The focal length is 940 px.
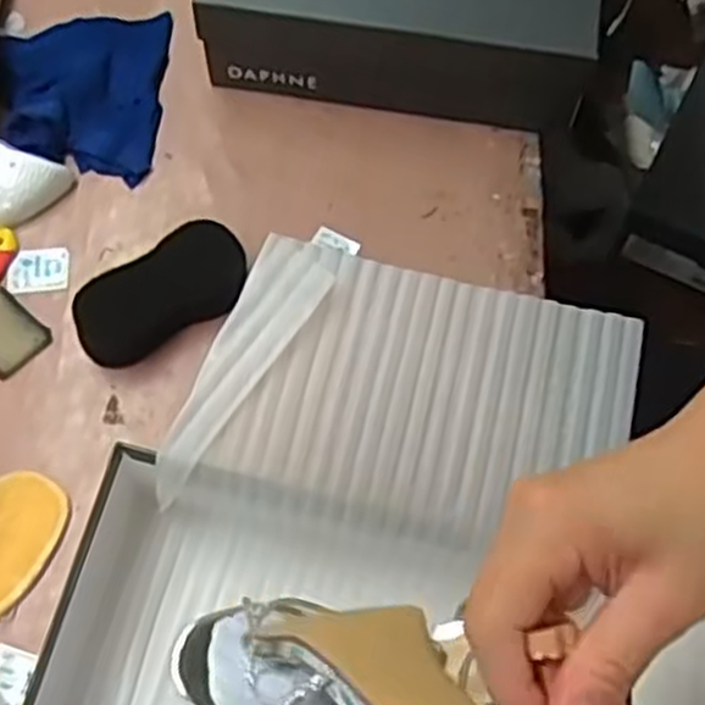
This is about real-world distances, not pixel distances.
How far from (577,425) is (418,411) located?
3.52 inches

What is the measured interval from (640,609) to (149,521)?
14.68 inches

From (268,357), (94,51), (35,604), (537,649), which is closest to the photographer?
(537,649)

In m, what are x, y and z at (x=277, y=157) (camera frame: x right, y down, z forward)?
(-0.061, -0.157, 0.750)

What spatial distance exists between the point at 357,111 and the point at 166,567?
1.282 ft

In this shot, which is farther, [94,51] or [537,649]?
[94,51]

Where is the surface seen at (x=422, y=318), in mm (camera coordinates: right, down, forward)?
(41, -20, 553)

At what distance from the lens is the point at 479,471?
0.539 meters

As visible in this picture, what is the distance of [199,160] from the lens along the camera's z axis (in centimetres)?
74.6

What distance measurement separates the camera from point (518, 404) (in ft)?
1.788

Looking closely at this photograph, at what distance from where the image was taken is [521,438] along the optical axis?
54.1cm

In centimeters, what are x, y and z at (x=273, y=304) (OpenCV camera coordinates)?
(-4.5, -2.8, 53.9)

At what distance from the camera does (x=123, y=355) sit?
667mm

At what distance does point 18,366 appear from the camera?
2.186 feet

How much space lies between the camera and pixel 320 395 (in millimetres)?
545

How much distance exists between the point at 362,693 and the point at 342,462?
19.4 centimetres

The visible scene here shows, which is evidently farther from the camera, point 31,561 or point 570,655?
point 31,561

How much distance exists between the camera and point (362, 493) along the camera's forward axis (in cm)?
53.5

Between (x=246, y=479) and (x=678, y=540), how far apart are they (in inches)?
11.38

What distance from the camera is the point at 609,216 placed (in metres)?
1.118

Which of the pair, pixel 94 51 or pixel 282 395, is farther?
pixel 94 51

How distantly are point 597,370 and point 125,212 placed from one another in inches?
14.82

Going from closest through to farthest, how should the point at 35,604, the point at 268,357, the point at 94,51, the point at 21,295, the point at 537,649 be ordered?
the point at 537,649 < the point at 268,357 < the point at 35,604 < the point at 21,295 < the point at 94,51
